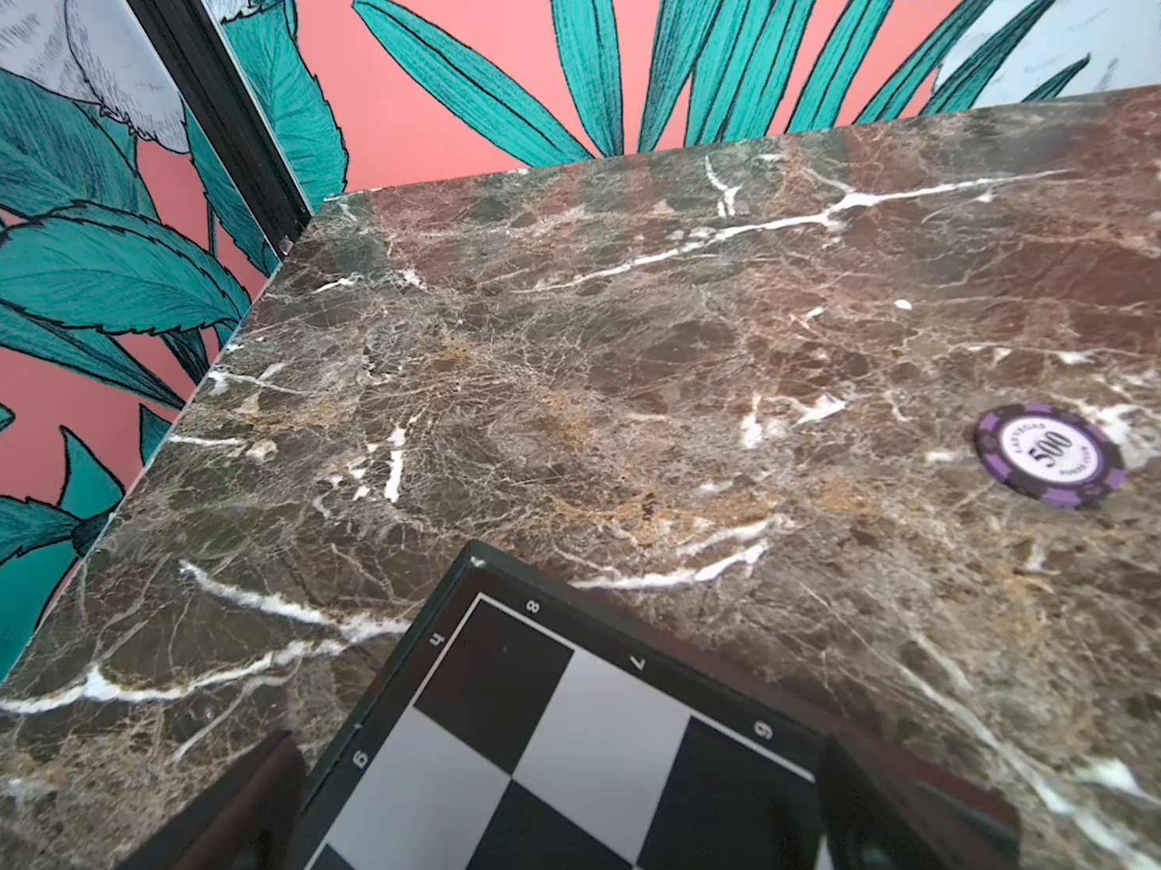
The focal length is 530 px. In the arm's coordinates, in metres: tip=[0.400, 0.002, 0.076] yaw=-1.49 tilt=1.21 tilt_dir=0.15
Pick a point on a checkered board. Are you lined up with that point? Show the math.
Checkered board: at (549, 776)
Going straight down, the gripper lands at: (580, 797)
Error right in the picture ≈ -0.008 m
Error up in the picture ≈ 0.004 m
Picture right, in the arm's axes = (cos(yaw), sin(yaw)) = (cos(-1.49), sin(-1.49)) = (0.081, -0.997)
Picture up, in the arm's axes = (-sin(yaw), cos(yaw)) = (0.997, 0.081)
Move = error right × picture right + error up × picture up = -0.008 × (0.081, -0.997) + 0.004 × (0.997, 0.081) = (0.003, 0.008) m
Goal = tip + move = (0.400, 0.002) + (0.003, 0.008) = (0.403, 0.010) m
Length of the move = √(0.003² + 0.008²) = 0.009 m
Lined up (within 0.02 m)? 0.009 < 0.02, so yes
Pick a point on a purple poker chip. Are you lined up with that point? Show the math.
Purple poker chip: at (1053, 456)
Going straight down, the gripper lands at: (580, 797)
Error right in the picture ≈ 0.161 m
Error up in the picture ≈ 0.092 m
Picture right, in the arm's axes = (cos(yaw), sin(yaw)) = (cos(-1.49), sin(-1.49)) = (0.081, -0.997)
Picture up, in the arm's axes = (-sin(yaw), cos(yaw)) = (0.997, 0.081)
Move = error right × picture right + error up × picture up = 0.161 × (0.081, -0.997) + 0.092 × (0.997, 0.081) = (0.105, -0.153) m
Goal = tip + move = (0.400, 0.002) + (0.105, -0.153) = (0.505, -0.151) m
Length of the move = √(0.105² + (-0.153)²) = 0.186 m
Lined up (within 0.02 m)? 0.186 ≥ 0.02, so no
